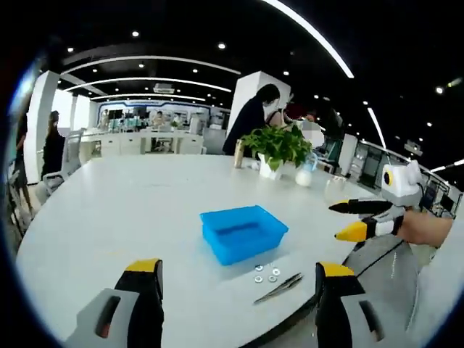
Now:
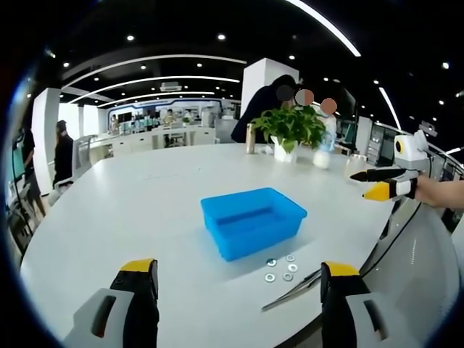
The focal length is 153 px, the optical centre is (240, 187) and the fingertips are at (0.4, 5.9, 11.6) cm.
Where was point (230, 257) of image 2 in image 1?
[226, 262]
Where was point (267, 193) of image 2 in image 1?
[256, 210]
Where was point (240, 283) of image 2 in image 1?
[233, 283]
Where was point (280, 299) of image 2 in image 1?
[267, 295]
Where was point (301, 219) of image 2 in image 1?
[283, 233]
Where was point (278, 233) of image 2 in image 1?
[264, 244]
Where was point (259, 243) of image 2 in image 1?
[249, 252]
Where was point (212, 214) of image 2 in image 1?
[211, 226]
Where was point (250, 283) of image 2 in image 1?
[242, 283]
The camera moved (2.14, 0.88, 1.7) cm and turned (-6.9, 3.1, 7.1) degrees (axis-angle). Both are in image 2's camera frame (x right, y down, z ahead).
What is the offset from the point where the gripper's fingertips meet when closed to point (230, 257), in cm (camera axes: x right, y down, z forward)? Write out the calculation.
Same point in image 1: (226, 262)
Lens distortion: too large to triangulate
Depth by eye ~ 22.0 cm
Right of the camera ~ -1.4 cm
Down from the camera ~ 10.7 cm
Offset = (right, down, depth) - fingertips = (-1.4, 10.7, 22.0) - (0.4, 5.9, 11.6) = (-1.8, 4.8, 10.4) cm
Between the fingers? no
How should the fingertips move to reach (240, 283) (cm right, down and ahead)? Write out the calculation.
Same point in image 1: (233, 283)
Lens distortion: too large to triangulate
Depth by eye ~ 18.9 cm
Right of the camera ~ 0.0 cm
Down from the camera ~ 13.6 cm
Offset = (right, down, depth) - fingertips = (0.0, 13.6, 18.9) - (0.4, 5.9, 11.6) = (-0.4, 7.7, 7.3) cm
Between the fingers? no
